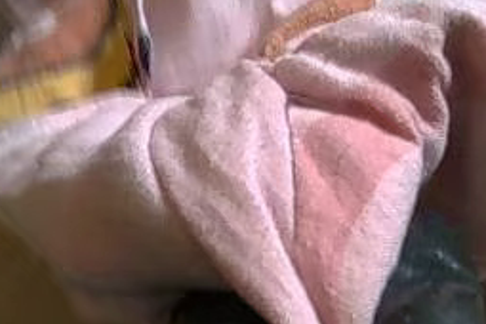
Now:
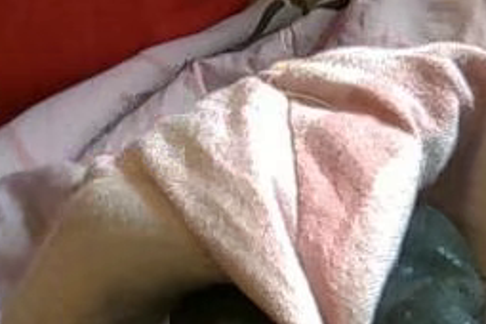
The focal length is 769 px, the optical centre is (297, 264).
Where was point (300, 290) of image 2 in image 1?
moved
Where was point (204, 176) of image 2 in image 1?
moved
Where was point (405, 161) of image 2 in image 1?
moved
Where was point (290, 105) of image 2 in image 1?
on the gripper
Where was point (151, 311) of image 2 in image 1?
on the gripper
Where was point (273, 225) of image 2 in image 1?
moved
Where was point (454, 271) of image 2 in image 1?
on the gripper
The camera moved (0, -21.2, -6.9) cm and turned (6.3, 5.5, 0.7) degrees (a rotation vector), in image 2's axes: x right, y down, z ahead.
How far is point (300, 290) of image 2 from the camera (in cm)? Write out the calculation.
Match in image 1: it moved, so can't triangulate
Estimated depth: about 6.9 cm
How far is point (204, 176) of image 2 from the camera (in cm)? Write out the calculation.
Match in image 1: it moved, so can't triangulate
Estimated depth: about 7.7 cm
